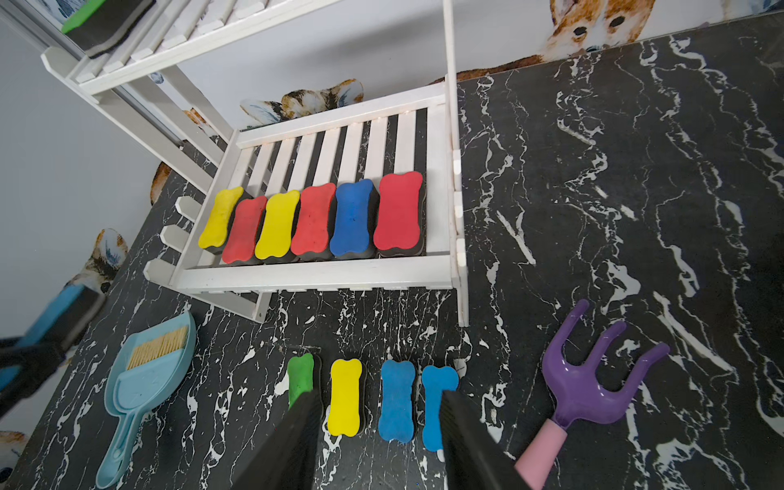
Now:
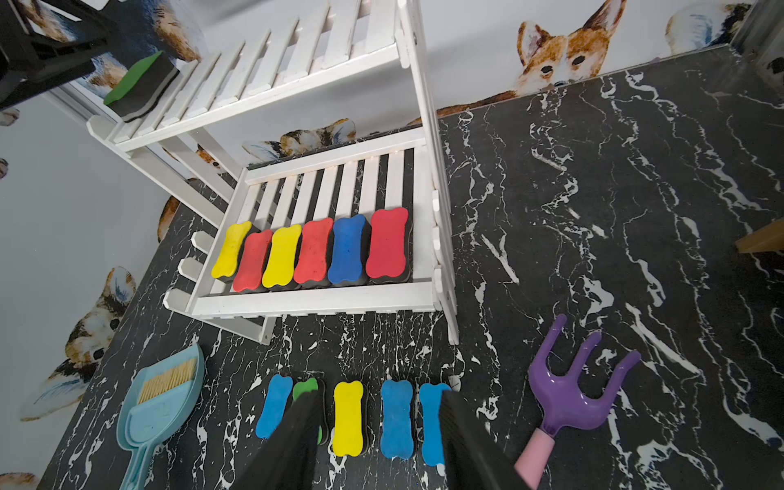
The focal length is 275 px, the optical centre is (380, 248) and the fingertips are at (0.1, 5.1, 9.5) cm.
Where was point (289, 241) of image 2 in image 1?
[286, 209]
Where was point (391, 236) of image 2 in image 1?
[403, 204]
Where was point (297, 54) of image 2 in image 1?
out of view
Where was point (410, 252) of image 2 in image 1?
[424, 223]
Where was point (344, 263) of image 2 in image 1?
[348, 233]
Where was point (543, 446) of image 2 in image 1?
[553, 439]
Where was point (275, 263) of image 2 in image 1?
[270, 232]
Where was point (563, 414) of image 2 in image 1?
[577, 406]
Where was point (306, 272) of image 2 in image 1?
[305, 243]
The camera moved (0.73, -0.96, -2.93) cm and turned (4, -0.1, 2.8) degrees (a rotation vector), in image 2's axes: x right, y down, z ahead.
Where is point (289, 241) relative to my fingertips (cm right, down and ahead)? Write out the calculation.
In image 1: (286, 209)
Lens distortion: small, but non-square pixels can throw off triangulation
Depth by eye ~ 30.2 cm
Right of the camera = (x - centre x) * depth / focal length = (289 - 380) * 30.2 / 275 = -10.0 cm
Down from the camera = (y - centre y) * depth / focal length = (241 - 248) * 30.2 / 275 = -0.8 cm
Offset = (right, down, depth) - fingertips = (-10.0, -0.8, 30.2) - (0.1, 5.1, 9.5) = (-10.1, -5.9, 20.7) cm
Would closing now pinch that exact spot? no
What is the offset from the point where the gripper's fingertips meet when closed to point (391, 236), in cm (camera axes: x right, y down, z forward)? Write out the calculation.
In image 1: (403, 204)
Lens distortion: small, but non-square pixels can throw off triangulation
Depth by eye ~ 26.1 cm
Right of the camera = (x - centre x) * depth / focal length = (391 - 380) * 26.1 / 275 = 1.0 cm
Down from the camera = (y - centre y) * depth / focal length = (236 - 248) * 26.1 / 275 = -1.1 cm
Offset = (right, down, depth) - fingertips = (1.0, -1.1, 26.1) - (0.1, 5.1, 9.5) = (0.9, -6.2, 16.6) cm
Would closing now pinch that exact spot? no
